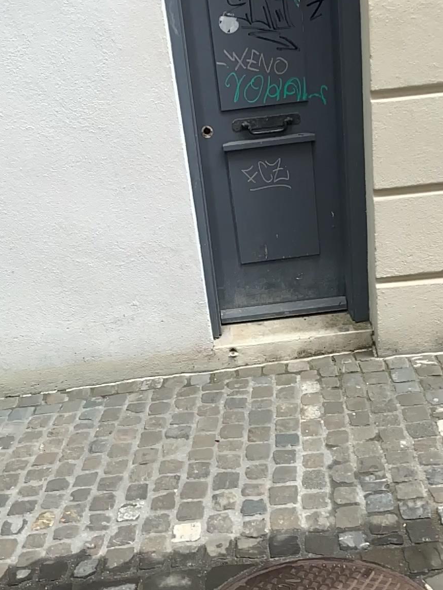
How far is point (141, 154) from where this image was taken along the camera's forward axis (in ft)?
10.6

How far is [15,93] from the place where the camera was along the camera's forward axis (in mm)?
3177

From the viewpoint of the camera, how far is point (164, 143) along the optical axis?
3.22 metres

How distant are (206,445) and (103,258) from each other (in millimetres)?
921

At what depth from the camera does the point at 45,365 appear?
3.60 metres

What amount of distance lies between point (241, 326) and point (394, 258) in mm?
784

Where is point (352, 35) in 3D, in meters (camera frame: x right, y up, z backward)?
(0.51, 1.01, -3.20)

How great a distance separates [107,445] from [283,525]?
874mm

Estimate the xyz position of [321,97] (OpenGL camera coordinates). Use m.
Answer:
(0.42, 0.82, -3.37)

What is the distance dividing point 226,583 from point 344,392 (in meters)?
1.10

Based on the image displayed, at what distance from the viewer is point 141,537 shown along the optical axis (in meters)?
2.61

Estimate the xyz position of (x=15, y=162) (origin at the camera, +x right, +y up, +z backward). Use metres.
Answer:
(-0.81, 0.52, -3.28)

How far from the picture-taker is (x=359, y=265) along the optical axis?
143 inches

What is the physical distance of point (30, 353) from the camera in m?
3.59

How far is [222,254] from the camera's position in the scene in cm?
364

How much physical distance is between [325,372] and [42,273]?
1263mm

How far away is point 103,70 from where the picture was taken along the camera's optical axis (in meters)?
3.13
